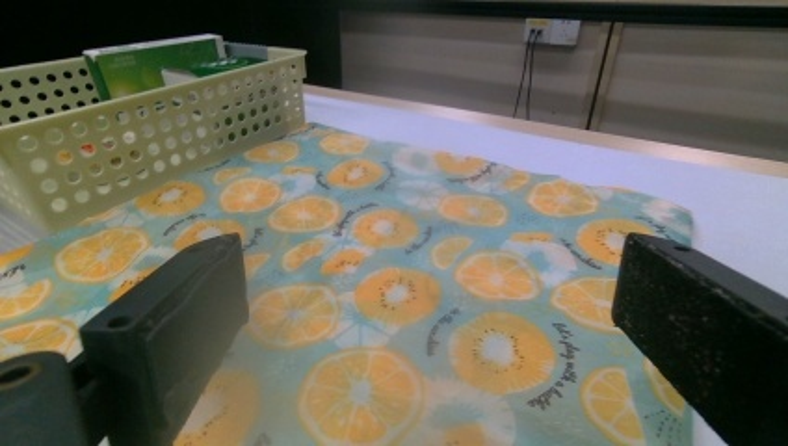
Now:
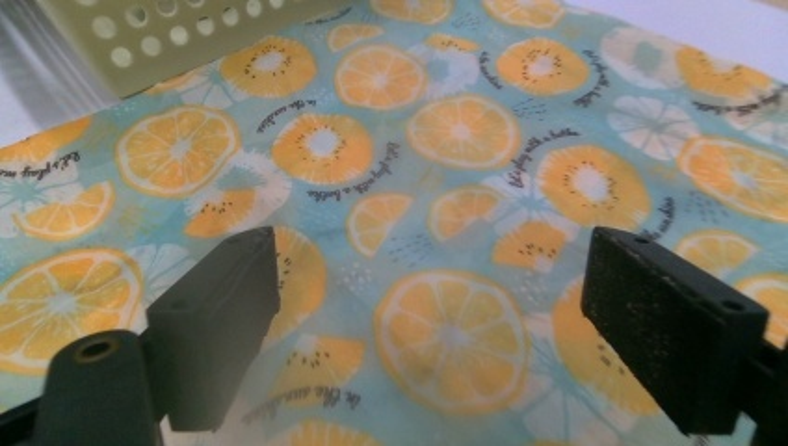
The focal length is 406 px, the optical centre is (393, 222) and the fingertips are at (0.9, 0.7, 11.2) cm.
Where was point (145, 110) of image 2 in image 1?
[77, 235]
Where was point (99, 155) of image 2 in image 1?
[40, 264]
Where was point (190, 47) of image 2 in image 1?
[112, 194]
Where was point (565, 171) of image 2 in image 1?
[368, 224]
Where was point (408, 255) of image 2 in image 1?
[267, 281]
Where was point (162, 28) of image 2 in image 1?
[91, 184]
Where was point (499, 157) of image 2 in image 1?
[327, 224]
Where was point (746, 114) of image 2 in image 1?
[475, 180]
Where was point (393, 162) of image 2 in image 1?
[258, 238]
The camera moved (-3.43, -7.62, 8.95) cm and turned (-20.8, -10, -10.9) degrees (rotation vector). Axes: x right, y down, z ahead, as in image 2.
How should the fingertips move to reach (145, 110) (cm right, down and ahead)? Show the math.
Match in image 1: (77, 235)
Lens distortion: small
Without the rotation = (77, 235) rotated by (20.8, 10, 10.9) degrees = (176, 37)
Shift in y = 37 - 110 = -73 px
Pixels from centre = 37 - 222 = -185 px
Depth = (focal length × move down - pixels from centre × move ahead) / shift = (406 × (-7.62) - (-185) × 8.95) / (-73) = (-3093.72 - (-1655.75)) / (-73) = -1437.97 / (-73) = 19.7 cm
Right of the camera ≈ -12.2 cm
Down from the camera ≈ -5.5 cm
Offset = (right, down, depth) - fingertips = (-12.2, -5.5, 19.7) - (0.9, 0.7, 11.2) = (-13.1, -6.2, 8.5) cm
Is that point where the fingertips would close? no
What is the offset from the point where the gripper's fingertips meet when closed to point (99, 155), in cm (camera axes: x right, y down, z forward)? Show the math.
Match in image 1: (40, 264)
Lens distortion: small
Without the rotation = (40, 264) rotated by (20.8, 10, 10.9) degrees = (146, 61)
Shift in y = 61 - 155 = -94 px
Pixels from centre = 61 - 222 = -161 px
Depth = (focal length × move down - pixels from centre × move ahead) / shift = (406 × (-7.62) - (-161) × 8.95) / (-94) = (-3093.72 - (-1440.95)) / (-94) = -1652.77 / (-94) = 17.6 cm
Right of the camera ≈ -12.9 cm
Down from the camera ≈ -3.0 cm
Offset = (right, down, depth) - fingertips = (-12.9, -3.0, 17.6) - (0.9, 0.7, 11.2) = (-13.8, -3.7, 6.4) cm
Is that point where the fingertips would close? no
